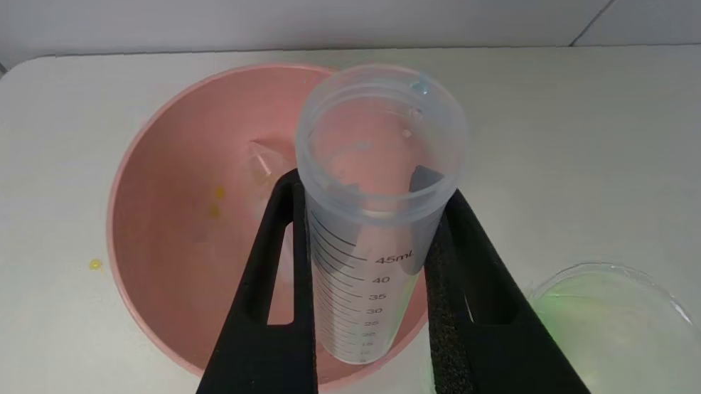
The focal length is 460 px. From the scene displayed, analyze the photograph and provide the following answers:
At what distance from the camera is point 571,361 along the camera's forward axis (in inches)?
11.16

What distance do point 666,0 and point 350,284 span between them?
328 millimetres

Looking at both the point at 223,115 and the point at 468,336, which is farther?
the point at 223,115

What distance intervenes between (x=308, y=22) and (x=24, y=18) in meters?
0.166

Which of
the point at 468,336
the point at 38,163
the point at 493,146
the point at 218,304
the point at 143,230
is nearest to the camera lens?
the point at 468,336

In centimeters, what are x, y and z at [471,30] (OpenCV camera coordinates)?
(8.3, -11.5, 32.3)

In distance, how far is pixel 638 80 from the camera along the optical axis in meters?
0.357

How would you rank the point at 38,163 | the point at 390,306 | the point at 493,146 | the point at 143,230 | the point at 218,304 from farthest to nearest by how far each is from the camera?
the point at 493,146, the point at 38,163, the point at 218,304, the point at 143,230, the point at 390,306

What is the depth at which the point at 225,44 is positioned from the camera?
11.89 inches

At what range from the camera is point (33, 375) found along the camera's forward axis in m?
0.236

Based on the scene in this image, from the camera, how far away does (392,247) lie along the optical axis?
0.340ft

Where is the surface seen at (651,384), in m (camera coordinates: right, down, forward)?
(0.181, 0.113, 0.284)

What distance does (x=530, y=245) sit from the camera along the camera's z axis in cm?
30.2

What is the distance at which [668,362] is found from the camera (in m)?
0.291

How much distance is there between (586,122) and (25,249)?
379mm

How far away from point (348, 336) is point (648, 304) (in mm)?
251

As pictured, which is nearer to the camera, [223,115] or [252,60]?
[223,115]

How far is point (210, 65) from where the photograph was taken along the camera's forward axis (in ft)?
1.004

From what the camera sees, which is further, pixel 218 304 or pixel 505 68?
pixel 505 68

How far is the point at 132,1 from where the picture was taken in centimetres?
25.4

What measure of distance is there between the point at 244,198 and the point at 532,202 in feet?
0.621

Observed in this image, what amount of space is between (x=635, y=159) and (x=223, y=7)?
29.8 centimetres

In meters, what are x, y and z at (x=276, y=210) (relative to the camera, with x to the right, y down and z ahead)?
(-0.018, 0.003, 0.111)
